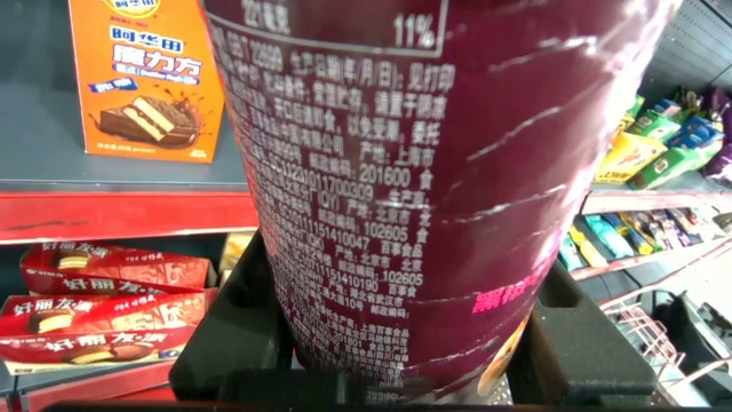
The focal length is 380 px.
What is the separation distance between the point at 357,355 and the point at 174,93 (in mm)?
293

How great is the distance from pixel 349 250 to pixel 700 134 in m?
1.178

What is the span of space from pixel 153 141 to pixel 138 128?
0.056ft

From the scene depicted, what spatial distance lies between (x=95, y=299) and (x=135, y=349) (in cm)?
8.9

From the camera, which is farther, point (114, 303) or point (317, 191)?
point (114, 303)

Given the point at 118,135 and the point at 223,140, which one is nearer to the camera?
the point at 118,135

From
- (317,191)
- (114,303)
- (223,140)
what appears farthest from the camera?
(114,303)

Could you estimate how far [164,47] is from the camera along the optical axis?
266 millimetres

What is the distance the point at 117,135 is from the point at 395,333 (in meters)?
0.329

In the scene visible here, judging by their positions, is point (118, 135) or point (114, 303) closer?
point (118, 135)

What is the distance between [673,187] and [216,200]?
41.93 inches

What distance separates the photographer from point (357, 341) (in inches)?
2.74

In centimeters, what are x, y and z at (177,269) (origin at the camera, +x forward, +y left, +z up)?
(54.1, 27.1, -9.3)

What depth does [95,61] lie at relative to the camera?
0.840ft

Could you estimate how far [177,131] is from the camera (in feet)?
1.054

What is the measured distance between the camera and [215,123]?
13.01 inches

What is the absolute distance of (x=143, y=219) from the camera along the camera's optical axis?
31.6cm

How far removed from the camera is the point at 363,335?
68 millimetres

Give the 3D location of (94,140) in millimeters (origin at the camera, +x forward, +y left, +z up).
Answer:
(304, 222, 54)

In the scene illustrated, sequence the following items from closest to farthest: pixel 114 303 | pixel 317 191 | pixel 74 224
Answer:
pixel 317 191, pixel 74 224, pixel 114 303

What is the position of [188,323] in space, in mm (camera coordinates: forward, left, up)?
(529, 251, -167)

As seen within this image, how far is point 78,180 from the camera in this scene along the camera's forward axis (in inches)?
11.67

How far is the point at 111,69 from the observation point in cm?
26.4
